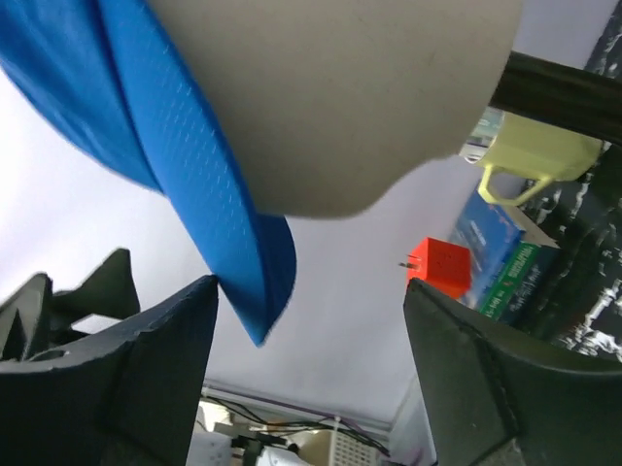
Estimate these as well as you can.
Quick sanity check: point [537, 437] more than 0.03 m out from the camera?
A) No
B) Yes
B
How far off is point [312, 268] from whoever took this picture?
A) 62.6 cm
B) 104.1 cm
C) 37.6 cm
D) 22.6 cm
A
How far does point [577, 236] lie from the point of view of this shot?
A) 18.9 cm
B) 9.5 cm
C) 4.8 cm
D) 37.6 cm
D
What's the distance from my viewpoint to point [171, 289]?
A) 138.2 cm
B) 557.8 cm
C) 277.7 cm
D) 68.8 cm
D
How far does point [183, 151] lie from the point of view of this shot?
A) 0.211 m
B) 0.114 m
B
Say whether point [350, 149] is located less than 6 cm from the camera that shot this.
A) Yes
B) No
B
